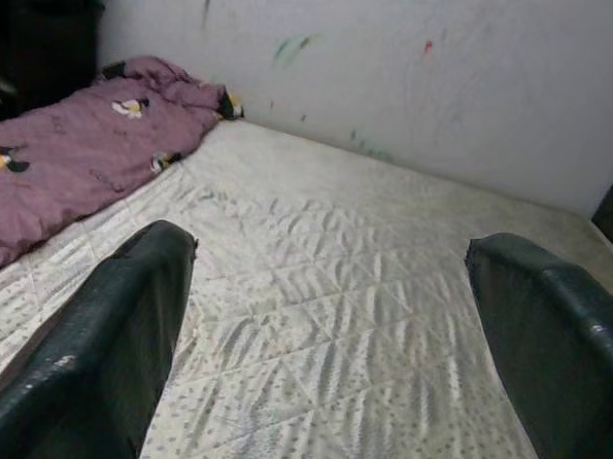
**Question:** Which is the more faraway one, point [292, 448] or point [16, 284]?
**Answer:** point [16, 284]

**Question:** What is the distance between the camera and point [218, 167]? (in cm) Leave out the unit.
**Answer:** 109.8

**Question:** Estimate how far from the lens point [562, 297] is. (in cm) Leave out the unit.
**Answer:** 7.0

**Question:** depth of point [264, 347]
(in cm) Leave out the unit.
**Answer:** 61.5

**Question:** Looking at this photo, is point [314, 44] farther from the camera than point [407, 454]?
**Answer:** Yes.

